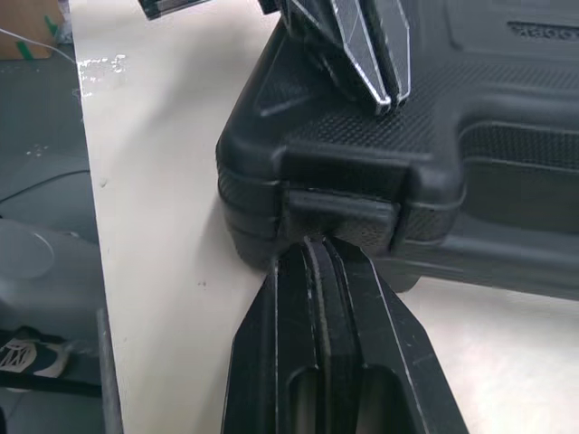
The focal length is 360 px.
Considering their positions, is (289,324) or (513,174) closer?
(289,324)

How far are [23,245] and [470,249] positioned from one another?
0.322 metres

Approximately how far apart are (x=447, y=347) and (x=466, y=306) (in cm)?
1.7

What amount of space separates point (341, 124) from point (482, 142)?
0.050 metres

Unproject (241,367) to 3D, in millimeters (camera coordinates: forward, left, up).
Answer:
(57, 8, -25)

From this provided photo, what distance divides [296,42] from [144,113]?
12.1 centimetres

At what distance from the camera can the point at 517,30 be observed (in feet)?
0.416

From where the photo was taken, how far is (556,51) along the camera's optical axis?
117 millimetres

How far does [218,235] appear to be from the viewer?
0.483 ft

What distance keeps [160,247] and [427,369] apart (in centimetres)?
11.6

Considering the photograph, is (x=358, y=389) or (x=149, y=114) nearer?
(x=358, y=389)

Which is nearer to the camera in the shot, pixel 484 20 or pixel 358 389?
pixel 358 389

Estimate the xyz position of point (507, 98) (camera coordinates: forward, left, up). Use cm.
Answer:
(10.4, -6.5, 3.5)

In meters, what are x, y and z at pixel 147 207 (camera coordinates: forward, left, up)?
(0.156, 0.062, 0.004)

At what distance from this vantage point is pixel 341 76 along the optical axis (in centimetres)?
9.2

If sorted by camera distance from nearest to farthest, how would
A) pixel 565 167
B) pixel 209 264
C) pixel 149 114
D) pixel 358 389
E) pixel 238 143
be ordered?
pixel 358 389, pixel 238 143, pixel 565 167, pixel 209 264, pixel 149 114

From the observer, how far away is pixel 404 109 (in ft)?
0.307

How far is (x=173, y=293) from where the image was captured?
0.131 meters

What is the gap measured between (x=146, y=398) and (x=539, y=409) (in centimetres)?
12.1

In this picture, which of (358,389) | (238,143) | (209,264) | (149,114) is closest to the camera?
(358,389)

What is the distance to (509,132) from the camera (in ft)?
0.344

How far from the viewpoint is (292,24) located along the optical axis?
0.326 feet

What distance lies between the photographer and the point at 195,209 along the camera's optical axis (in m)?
0.156
